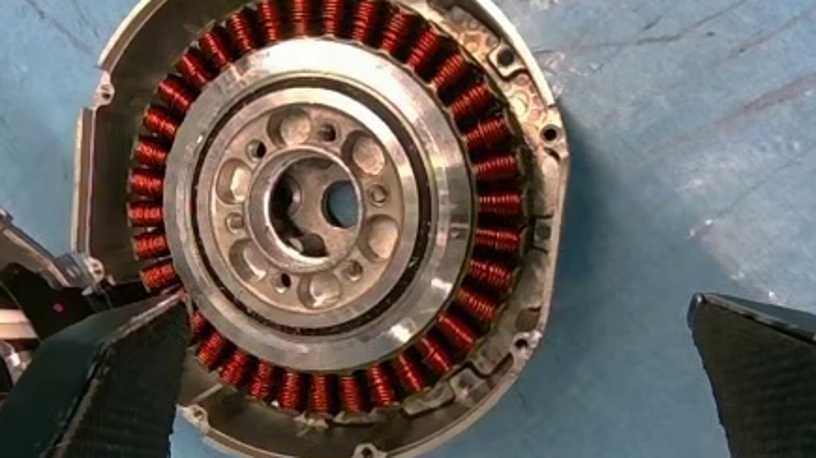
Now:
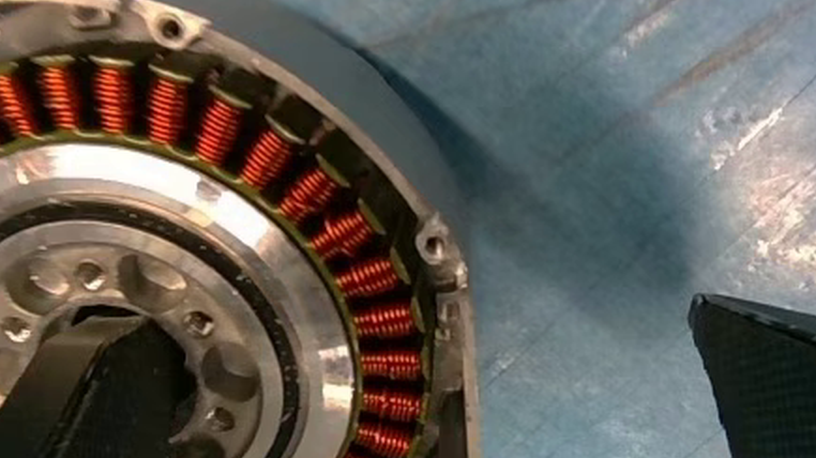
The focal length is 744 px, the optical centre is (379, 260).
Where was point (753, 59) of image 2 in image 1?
[796, 103]
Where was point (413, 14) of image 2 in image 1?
[560, 37]
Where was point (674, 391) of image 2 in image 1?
hidden
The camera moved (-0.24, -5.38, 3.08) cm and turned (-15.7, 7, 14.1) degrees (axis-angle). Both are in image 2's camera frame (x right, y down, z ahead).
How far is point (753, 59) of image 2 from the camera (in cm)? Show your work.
Match in image 1: (796, 103)
Lens distortion: small
Without the rotation = (796, 103) rotated by (15.7, -7, -14.1) degrees = (647, -207)
Shift in y = -207 - 59 = -266 px
Pixels from centre = -207 - 260 = -467 px
Depth = (focal length × move down - pixels from centre × move ahead) / shift = (744 × (-5.38) - (-467) × 3.08) / (-266) = (-4002.72 - (-1438.36)) / (-266) = -2564.36 / (-266) = 9.6 cm
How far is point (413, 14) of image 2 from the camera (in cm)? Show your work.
Match in image 1: (560, 37)
Lens distortion: small
Without the rotation = (560, 37) rotated by (15.7, -7, -14.1) degrees = (391, -236)
Shift in y = -236 - 14 = -250 px
Pixels from centre = -236 - 260 = -496 px
Depth = (focal length × move down - pixels from centre × move ahead) / shift = (744 × (-5.38) - (-496) × 3.08) / (-250) = (-4002.72 - (-1527.68)) / (-250) = -2475.04 / (-250) = 9.9 cm
